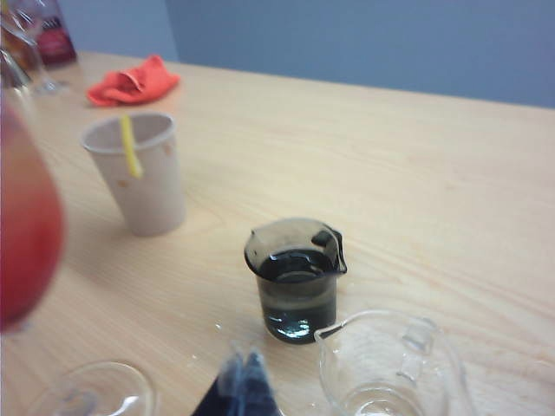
Prompt: From the camera's point of view, is the point at column 395, row 313 more than 70 cm away?
Response: No.

Prompt: hey which is further back, the point at column 471, row 38 or the point at column 378, row 315
Response: The point at column 471, row 38.

Prompt: From this vantage point, how far off is the point at column 486, row 403, in centimeters? Roughly is fine.
Response: About 21 cm.

Prompt: Depth-wise, which is further back, the point at column 171, row 55 or the point at column 226, row 159?
Response: The point at column 171, row 55.

Prompt: please estimate depth for the point at column 78, row 87
In centimeters, please. Roughly is fine.
Response: About 75 cm.

Prompt: What's the 3D distance the point at column 171, row 55 to the point at column 395, row 313, in centimeters? Roughly is fine.
Response: About 239 cm.

